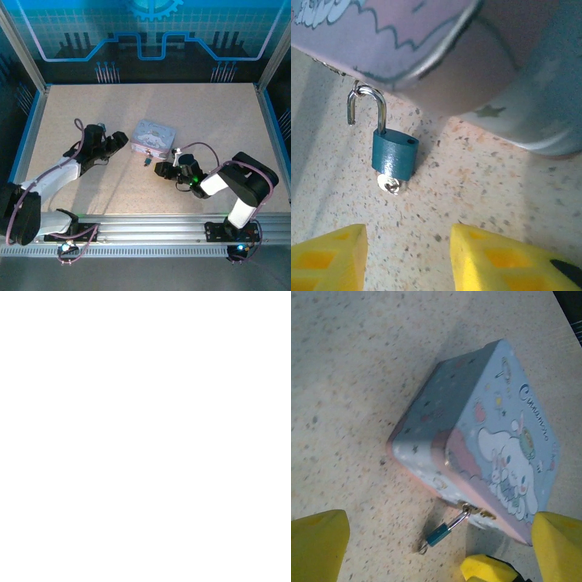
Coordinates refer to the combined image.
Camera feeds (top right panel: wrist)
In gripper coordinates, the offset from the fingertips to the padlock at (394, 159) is 0.7 centimeters left, 1.2 centimeters up and 4.0 centimeters forward.
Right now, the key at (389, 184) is 5.4 centimeters from the gripper tips.
